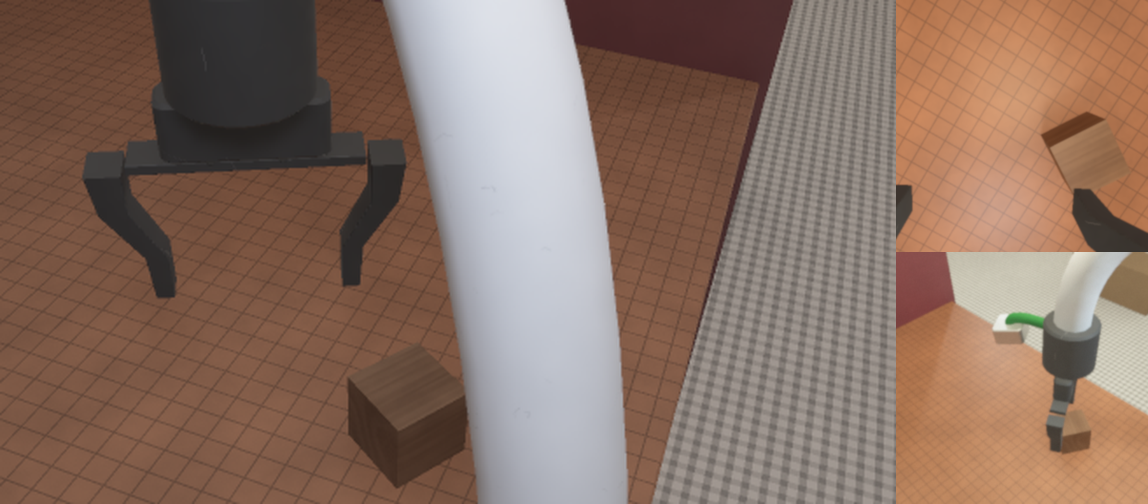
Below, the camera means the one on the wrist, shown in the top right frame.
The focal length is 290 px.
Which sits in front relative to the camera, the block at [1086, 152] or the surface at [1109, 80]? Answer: block at [1086, 152]
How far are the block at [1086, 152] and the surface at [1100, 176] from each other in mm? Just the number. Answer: 25
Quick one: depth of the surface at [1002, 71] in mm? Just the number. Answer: 285
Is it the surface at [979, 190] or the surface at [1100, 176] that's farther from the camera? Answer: surface at [979, 190]
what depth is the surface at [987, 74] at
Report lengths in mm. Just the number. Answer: 284
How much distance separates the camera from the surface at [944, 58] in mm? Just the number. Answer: 278
